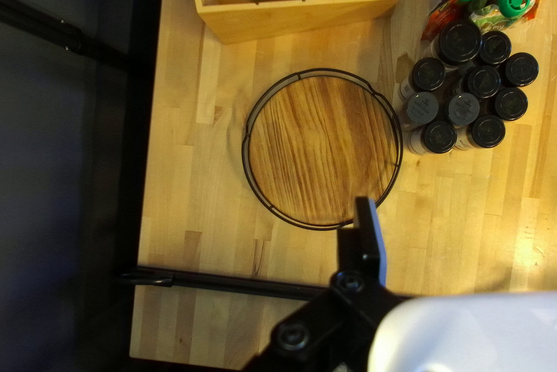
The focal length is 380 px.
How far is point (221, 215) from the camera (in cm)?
62.0
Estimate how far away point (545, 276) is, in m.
0.615
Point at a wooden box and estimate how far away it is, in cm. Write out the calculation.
Position in the image: (339, 2)
Opposite edges: (197, 11), (390, 11)
Size in the image = 390 − 197 = 193 px
Actual size ≈ 28.1 cm
Depth = focal length × actual size / size in the image = 380 × 28.1 / 193 = 55.3 cm
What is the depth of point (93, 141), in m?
0.707
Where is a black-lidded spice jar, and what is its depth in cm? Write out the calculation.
Position in the image: (431, 139)
Opposite edges: (431, 123), (433, 153)
Size in the image = √((433 − 431)² + (153 − 123)²) = 30 px
Actual size ≈ 4.0 cm
Depth = focal length × actual size / size in the image = 380 × 4.0 / 30 = 50.7 cm
